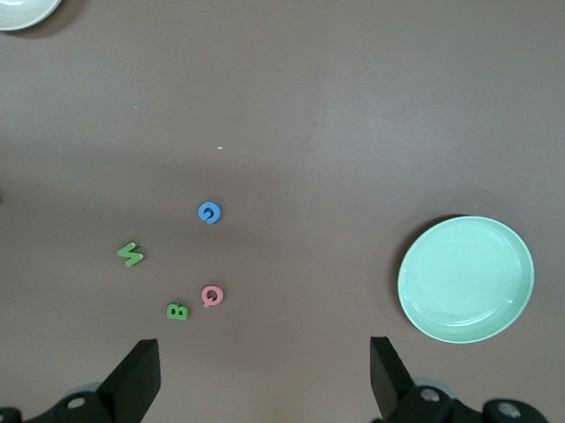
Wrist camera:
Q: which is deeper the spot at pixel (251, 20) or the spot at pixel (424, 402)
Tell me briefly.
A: The spot at pixel (251, 20) is farther.
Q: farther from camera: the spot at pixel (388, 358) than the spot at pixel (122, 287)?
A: no
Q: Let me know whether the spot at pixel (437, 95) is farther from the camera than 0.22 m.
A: yes
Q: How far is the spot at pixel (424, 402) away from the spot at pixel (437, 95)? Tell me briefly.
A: It's about 0.490 m.
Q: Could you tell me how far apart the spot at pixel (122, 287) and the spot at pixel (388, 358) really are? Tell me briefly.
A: roughly 0.535 m
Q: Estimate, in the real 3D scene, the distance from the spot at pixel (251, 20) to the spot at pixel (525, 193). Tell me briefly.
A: It's about 0.468 m.
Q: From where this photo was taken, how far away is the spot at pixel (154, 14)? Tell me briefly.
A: Roughly 0.499 m.
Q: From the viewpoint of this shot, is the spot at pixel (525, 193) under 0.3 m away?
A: no
